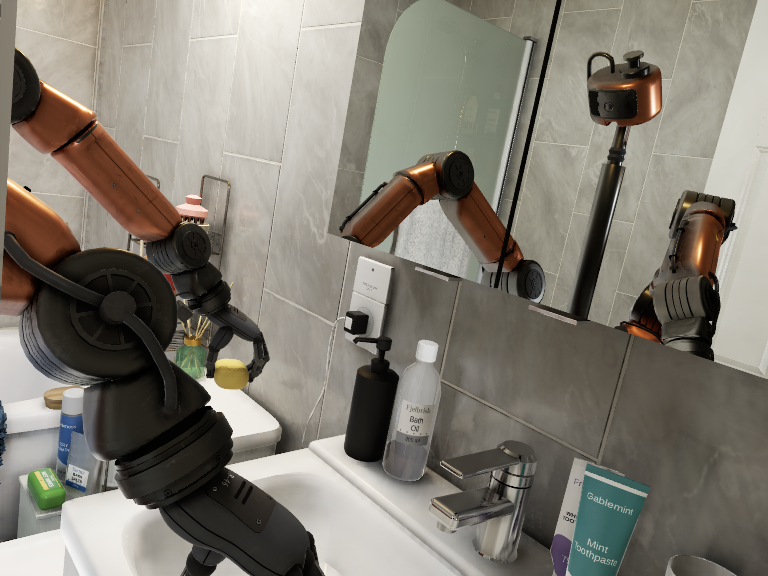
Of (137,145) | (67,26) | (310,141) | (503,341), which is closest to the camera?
(503,341)

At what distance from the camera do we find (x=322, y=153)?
3.525 feet

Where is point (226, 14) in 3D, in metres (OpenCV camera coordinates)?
(-0.359, -0.624, 1.348)

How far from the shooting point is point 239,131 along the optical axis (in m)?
1.30

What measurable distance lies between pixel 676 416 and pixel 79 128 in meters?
0.76

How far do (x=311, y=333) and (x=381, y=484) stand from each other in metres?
0.38

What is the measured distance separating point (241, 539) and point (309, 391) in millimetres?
787

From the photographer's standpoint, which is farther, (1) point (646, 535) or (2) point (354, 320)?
(2) point (354, 320)

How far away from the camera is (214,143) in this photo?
54.69 inches

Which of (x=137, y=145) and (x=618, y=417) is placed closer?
(x=618, y=417)

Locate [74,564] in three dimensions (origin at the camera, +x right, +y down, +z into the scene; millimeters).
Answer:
(-339, 303, 647)

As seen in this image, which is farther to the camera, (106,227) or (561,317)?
(106,227)

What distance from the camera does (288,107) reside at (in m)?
1.16

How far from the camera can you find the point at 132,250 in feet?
5.85

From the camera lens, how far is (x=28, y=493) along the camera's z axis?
1.46m

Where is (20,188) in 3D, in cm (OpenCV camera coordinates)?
(-18.2, -5.0, 29.7)

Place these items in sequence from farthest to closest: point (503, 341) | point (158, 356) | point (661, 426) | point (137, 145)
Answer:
point (137, 145) > point (503, 341) > point (661, 426) > point (158, 356)

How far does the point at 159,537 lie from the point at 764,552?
63.0cm

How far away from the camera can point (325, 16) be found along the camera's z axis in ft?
3.51

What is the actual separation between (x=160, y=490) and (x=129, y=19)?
1886mm

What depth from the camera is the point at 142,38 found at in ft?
5.67

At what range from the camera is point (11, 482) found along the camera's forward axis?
1528mm

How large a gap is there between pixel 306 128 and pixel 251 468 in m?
0.63
